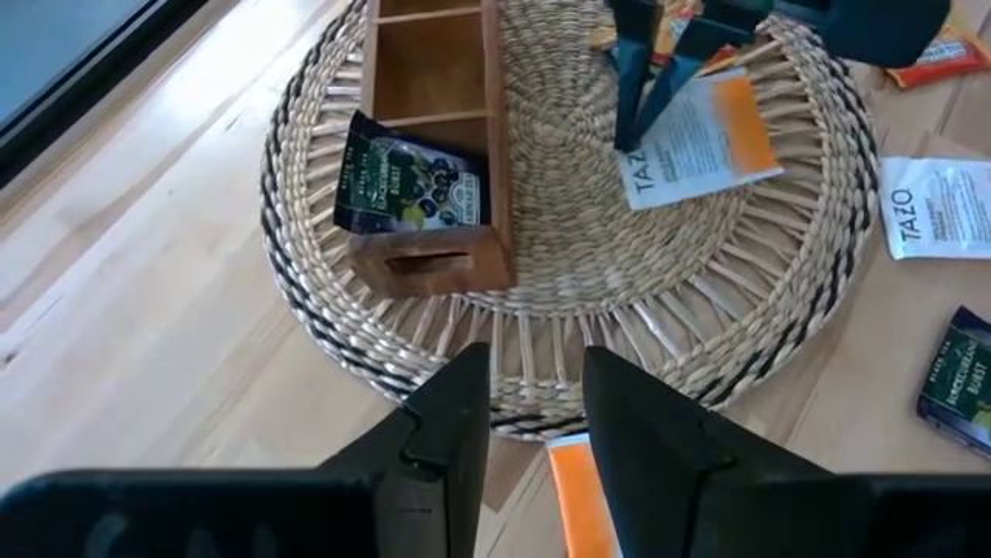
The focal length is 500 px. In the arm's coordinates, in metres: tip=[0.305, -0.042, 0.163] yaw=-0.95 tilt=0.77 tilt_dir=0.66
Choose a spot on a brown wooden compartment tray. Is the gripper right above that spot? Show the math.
Brown wooden compartment tray: at (434, 93)
Where the gripper would land: (533, 450)
Error right in the picture: about -0.057 m
Error up in the picture: about 0.214 m
Picture right, in the arm's axes = (cos(yaw), sin(yaw)) = (cos(-0.95), sin(-0.95)) = (0.582, -0.813)
Picture up, in the arm's axes = (-sin(yaw), cos(yaw)) = (0.813, 0.582)
Move = error right * picture right + error up * picture up = -0.057 * (0.582, -0.813) + 0.214 * (0.813, 0.582) = (0.141, 0.171) m
Target = tip + move = (0.305, -0.042) + (0.141, 0.171) = (0.446, 0.129) m
Distance to move = sqrt(0.141^2 + 0.171^2) = 0.222 m
Lined up (within 0.02 m)? 0.222 >= 0.02, so no
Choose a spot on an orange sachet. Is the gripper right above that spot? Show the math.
Orange sachet: at (576, 495)
Where the gripper would land: (533, 450)
Error right in the picture: about 0.021 m
Error up in the picture: about -0.021 m
Picture right, in the arm's axes = (cos(yaw), sin(yaw)) = (cos(-0.95), sin(-0.95)) = (0.582, -0.813)
Picture up, in the arm's axes = (-sin(yaw), cos(yaw)) = (0.813, 0.582)
Move = error right * picture right + error up * picture up = 0.021 * (0.582, -0.813) + (-0.021) * (0.813, 0.582) = (-0.005, -0.029) m
Target = tip + move = (0.305, -0.042) + (-0.005, -0.029) = (0.300, -0.071) m
Distance to move = sqrt((-0.005)^2 + (-0.029)^2) = 0.029 m
Lined up (within 0.02 m)? 0.029 >= 0.02, so no
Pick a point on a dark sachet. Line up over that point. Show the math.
Dark sachet: at (401, 177)
Where the gripper would land: (533, 450)
Error right in the picture: about -0.063 m
Error up in the picture: about 0.126 m
Picture right, in the arm's axes = (cos(yaw), sin(yaw)) = (cos(-0.95), sin(-0.95)) = (0.582, -0.813)
Picture up, in the arm's axes = (-sin(yaw), cos(yaw)) = (0.813, 0.582)
Move = error right * picture right + error up * picture up = -0.063 * (0.582, -0.813) + 0.126 * (0.813, 0.582) = (0.066, 0.125) m
Target = tip + move = (0.305, -0.042) + (0.066, 0.125) = (0.371, 0.083) m
Distance to move = sqrt(0.066^2 + 0.125^2) = 0.141 m
Lined up already (within 0.02 m)? 0.141 >= 0.02, so no
